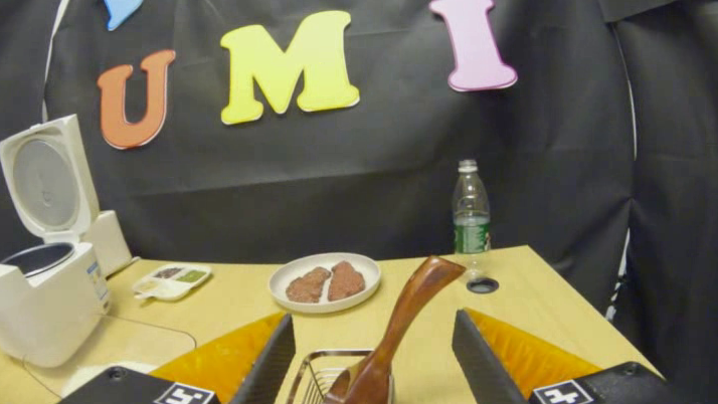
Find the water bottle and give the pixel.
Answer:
[469, 210]

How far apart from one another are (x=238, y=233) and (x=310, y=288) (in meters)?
0.358

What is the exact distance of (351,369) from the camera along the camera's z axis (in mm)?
232

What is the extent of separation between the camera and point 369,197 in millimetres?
767

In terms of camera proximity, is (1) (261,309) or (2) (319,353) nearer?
(2) (319,353)

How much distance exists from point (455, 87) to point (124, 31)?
3.446ft

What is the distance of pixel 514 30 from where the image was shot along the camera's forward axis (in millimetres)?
647

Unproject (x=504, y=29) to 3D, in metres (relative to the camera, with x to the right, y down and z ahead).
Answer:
(0.361, -0.488, 0.648)

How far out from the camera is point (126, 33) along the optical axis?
2.313 ft

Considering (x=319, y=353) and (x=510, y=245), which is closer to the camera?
(x=319, y=353)

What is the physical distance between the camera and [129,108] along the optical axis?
0.762 meters

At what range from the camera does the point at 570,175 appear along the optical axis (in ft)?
2.345

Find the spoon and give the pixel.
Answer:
(393, 341)

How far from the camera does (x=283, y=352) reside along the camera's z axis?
0.126m

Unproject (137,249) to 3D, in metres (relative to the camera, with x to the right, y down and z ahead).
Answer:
(-0.690, 0.174, 0.832)

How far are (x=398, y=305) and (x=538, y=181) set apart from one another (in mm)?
659

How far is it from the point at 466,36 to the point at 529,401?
823 millimetres

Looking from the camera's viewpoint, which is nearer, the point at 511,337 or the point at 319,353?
the point at 511,337

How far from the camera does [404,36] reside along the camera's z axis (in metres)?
0.698
